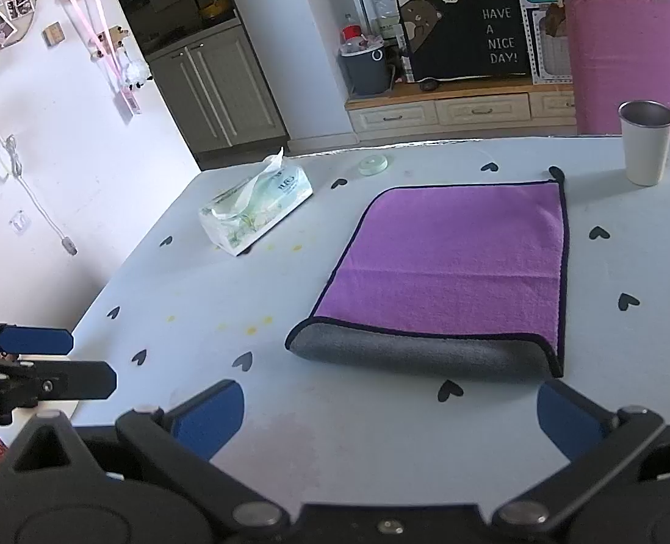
how much farther the surface at column 342, row 72 is than the surface at column 619, row 152 - 178 cm
the surface at column 342, row 72 to the surface at column 547, row 112 dist - 113 cm
the surface at column 216, row 255 camera depth - 75 cm
